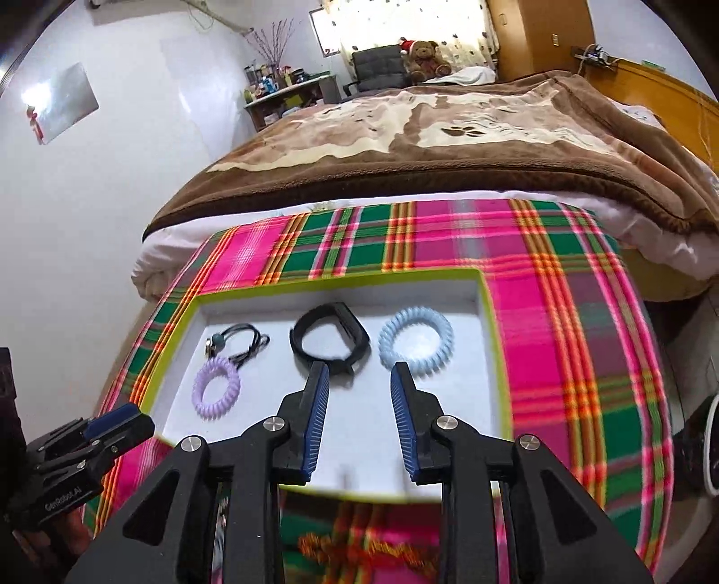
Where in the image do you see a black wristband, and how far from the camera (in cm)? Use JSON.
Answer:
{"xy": [330, 338], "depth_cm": 21.8}

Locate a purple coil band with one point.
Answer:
(217, 389)

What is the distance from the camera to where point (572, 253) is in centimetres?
20.4

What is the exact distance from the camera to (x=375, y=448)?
0.15 metres

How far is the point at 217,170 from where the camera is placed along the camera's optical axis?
0.73 meters

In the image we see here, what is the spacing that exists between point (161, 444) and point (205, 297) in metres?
0.16

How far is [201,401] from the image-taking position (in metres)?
0.20

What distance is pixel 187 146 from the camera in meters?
1.35

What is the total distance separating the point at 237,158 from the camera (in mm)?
781

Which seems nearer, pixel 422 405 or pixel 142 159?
pixel 422 405

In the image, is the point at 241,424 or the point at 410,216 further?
the point at 410,216

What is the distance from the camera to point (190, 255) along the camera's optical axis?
1.804 feet

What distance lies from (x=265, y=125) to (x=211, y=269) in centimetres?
231.4

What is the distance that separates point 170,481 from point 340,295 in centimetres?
18.7

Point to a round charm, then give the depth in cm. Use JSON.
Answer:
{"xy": [234, 342], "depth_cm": 24.2}

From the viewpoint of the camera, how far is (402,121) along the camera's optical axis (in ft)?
2.69

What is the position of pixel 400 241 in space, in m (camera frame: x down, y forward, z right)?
(-0.062, 0.276, 0.044)

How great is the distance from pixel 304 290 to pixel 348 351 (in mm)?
64

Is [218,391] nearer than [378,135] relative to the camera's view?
Yes

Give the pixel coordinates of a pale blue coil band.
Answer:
(416, 339)

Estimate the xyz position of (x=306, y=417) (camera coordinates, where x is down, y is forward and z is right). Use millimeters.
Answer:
(38, 84, -17)
